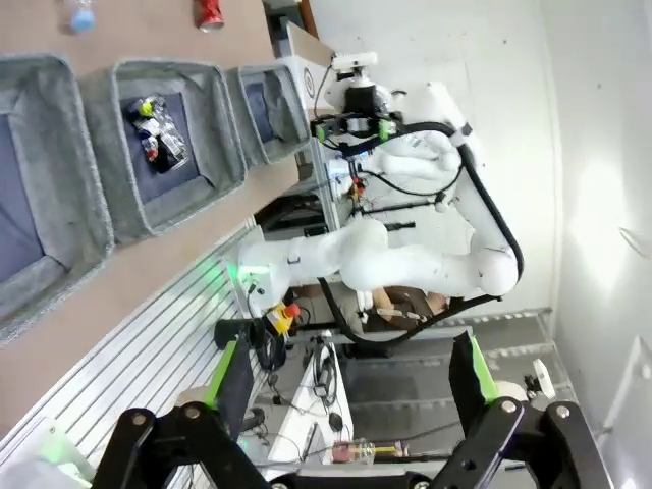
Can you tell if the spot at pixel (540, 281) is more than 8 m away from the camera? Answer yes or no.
No
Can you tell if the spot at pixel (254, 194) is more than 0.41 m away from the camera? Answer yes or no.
Yes
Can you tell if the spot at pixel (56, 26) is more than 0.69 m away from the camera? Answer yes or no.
No
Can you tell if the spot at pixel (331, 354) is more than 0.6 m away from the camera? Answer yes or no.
Yes
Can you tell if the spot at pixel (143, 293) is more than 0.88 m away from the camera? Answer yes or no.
No
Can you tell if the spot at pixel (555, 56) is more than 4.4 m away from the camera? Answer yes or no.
No
